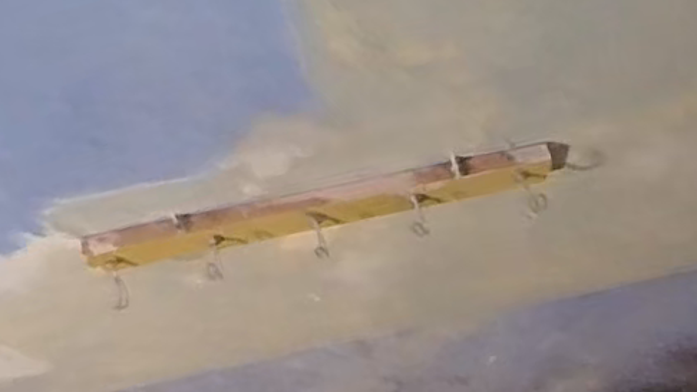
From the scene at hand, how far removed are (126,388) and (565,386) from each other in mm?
777

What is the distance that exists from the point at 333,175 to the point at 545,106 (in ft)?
0.595

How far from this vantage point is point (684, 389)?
1.324m

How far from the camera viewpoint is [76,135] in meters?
0.597

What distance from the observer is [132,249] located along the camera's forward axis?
0.704 meters

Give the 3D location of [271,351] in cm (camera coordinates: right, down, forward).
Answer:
(-9.4, 18.9, 101.7)

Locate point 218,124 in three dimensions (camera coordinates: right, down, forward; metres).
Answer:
(-0.095, -0.053, 0.613)

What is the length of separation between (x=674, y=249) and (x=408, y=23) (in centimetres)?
56.3

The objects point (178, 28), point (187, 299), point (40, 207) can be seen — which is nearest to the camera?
point (178, 28)

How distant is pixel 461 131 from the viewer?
2.176 feet

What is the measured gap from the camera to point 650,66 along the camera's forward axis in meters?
0.661

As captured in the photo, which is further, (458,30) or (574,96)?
(574,96)

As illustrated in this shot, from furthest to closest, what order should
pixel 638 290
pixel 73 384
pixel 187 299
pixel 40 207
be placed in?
pixel 638 290, pixel 73 384, pixel 187 299, pixel 40 207

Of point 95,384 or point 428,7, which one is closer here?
point 428,7

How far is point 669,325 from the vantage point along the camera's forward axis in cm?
128.5

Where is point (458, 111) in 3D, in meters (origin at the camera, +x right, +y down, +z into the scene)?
(0.085, -0.065, 0.641)

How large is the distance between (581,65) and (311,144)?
216 mm

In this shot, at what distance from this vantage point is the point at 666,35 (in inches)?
24.76

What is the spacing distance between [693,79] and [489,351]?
0.551m

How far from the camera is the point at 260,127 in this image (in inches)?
24.73

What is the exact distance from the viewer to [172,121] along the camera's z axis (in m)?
0.605

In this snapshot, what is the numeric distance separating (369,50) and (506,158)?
0.190 metres

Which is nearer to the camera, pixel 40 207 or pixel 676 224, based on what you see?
pixel 40 207
